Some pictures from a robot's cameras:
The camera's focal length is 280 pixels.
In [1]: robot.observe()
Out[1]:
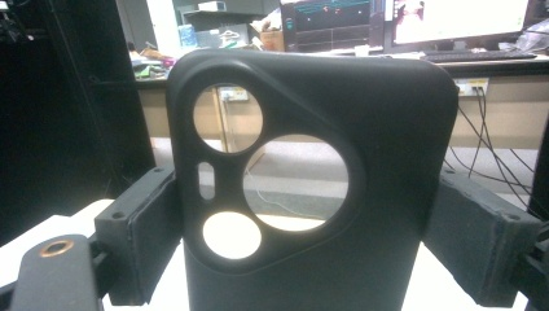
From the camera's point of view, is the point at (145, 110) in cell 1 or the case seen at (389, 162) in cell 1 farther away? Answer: point at (145, 110) in cell 1
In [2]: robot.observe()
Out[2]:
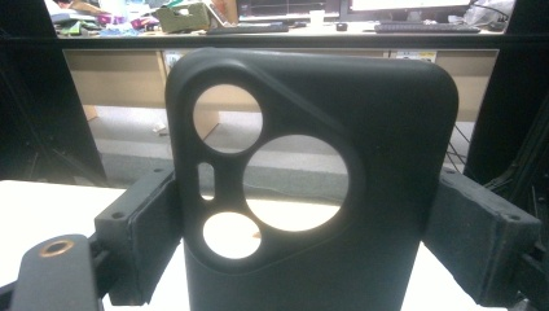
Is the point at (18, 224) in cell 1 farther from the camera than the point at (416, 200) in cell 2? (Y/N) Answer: Y
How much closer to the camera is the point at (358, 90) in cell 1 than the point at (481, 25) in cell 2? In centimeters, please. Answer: 135.1
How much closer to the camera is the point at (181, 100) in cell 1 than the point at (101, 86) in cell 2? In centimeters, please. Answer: 161.9
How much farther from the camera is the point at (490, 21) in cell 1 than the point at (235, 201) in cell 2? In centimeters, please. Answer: 142.1
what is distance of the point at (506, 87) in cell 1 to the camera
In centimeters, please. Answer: 124.0
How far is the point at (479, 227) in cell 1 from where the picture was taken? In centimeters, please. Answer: 6.8
